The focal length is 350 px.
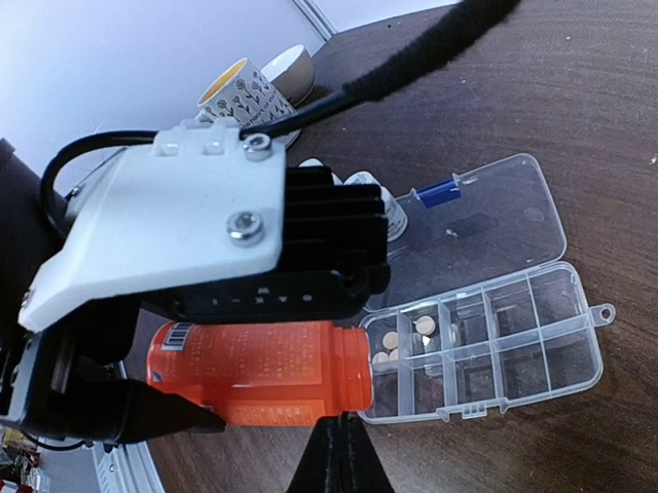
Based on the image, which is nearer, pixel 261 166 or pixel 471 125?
pixel 261 166

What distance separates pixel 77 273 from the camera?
5.8 centimetres

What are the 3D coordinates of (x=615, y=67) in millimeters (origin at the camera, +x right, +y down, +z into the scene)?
(236, -148, 199)

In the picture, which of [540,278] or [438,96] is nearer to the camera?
[540,278]

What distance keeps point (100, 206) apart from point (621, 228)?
0.233m

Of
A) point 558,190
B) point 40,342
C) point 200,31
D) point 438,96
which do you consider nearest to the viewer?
point 40,342

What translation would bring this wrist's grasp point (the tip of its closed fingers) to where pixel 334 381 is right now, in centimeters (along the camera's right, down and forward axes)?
(-0.1, 0.3, 4.7)

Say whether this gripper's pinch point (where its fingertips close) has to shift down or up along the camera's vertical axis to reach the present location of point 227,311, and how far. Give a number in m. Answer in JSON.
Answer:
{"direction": "up", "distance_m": 0.039}

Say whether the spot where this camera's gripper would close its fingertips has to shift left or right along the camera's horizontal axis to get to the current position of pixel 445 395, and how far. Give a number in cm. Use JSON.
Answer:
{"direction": "right", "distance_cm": 5.4}

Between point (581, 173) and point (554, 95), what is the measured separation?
90 millimetres

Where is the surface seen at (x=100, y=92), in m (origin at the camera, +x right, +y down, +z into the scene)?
(-0.397, -0.256, 0.462)

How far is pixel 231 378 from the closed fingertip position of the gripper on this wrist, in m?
0.064

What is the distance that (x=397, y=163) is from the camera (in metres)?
0.296

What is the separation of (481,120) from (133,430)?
0.989 ft

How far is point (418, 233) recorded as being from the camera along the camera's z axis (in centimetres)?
23.9

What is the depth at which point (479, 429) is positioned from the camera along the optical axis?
148mm

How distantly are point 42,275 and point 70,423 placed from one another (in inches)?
1.59

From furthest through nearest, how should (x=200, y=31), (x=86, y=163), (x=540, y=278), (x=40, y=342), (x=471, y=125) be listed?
(x=200, y=31) → (x=86, y=163) → (x=471, y=125) → (x=540, y=278) → (x=40, y=342)

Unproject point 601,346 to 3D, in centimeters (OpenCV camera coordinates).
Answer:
(13.2, 5.1, 13.1)

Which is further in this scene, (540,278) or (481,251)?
(481,251)

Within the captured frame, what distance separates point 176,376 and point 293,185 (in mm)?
108

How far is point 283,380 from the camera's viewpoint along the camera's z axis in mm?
136

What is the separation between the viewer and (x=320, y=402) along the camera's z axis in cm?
13.5

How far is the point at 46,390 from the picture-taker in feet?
0.197

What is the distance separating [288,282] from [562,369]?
149 millimetres

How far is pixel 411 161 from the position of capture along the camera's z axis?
0.937ft

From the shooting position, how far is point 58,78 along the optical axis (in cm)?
40.7
